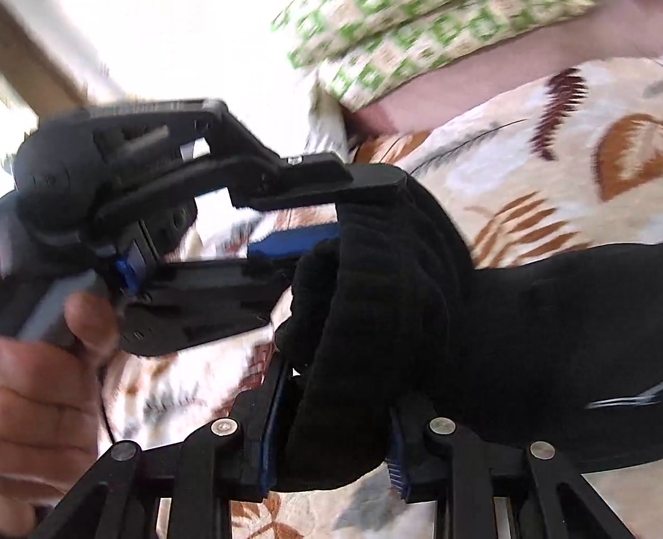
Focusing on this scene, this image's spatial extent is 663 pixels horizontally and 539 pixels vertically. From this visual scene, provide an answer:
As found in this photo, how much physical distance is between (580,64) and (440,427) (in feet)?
1.77

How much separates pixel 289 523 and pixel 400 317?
20.4cm

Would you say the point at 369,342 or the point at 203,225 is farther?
the point at 203,225

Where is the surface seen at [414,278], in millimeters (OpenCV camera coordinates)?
(24, 3, 99)

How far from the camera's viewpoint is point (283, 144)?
545 mm

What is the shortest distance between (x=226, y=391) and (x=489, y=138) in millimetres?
441

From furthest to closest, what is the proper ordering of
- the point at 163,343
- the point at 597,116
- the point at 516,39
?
the point at 516,39 → the point at 597,116 → the point at 163,343

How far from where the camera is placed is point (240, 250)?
63.4 cm

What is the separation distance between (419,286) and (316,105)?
0.54 metres

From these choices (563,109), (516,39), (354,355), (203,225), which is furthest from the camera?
(203,225)

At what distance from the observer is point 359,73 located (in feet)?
1.48

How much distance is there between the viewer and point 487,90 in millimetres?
431

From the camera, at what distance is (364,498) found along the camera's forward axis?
0.19 metres

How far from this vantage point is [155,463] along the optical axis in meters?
0.06

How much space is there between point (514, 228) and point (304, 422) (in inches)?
10.13

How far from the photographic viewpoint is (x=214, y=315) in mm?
136

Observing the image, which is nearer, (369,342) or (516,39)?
(369,342)

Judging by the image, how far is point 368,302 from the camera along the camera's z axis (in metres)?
0.09

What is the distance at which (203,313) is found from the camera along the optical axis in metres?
0.13

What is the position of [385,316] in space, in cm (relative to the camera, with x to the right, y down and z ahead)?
(1.5, 1.3, 9.3)

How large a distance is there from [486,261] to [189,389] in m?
0.38

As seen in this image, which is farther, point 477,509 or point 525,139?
point 525,139

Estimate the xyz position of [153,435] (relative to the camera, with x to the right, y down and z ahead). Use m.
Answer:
(-0.230, 0.214, 0.361)
